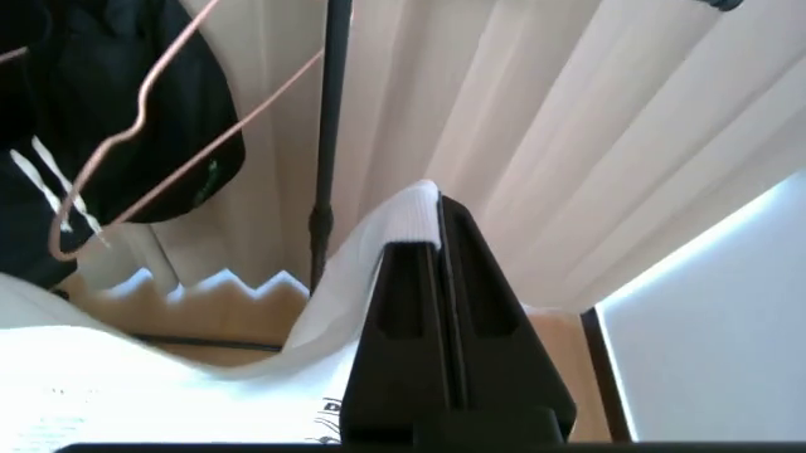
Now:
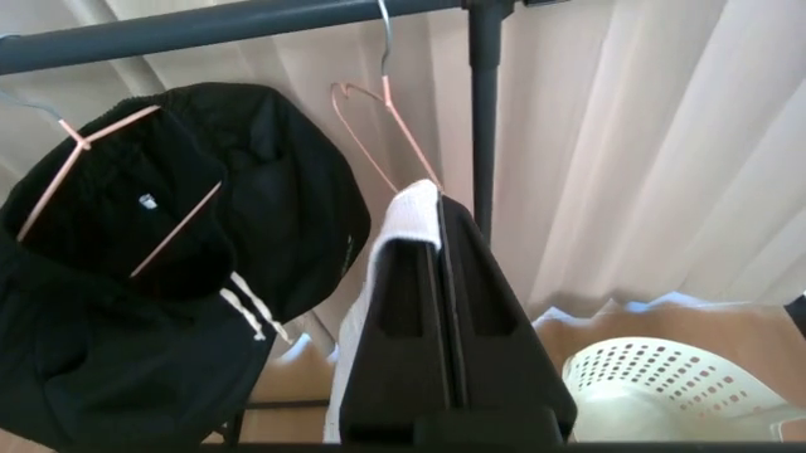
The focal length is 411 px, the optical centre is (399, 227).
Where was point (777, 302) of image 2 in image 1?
[576, 311]
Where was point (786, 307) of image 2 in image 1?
[581, 316]
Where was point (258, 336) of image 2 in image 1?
[63, 226]
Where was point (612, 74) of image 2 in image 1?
[486, 68]
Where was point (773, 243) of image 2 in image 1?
[581, 258]
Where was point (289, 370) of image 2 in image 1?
[114, 296]
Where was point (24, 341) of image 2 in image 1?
out of view
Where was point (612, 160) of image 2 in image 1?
[473, 150]
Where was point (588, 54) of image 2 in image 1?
[469, 42]
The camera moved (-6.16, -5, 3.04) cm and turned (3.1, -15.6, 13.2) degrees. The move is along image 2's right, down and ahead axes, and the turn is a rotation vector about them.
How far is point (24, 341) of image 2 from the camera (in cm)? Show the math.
In image 1: out of view, so can't triangulate
Depth: about 39.0 cm
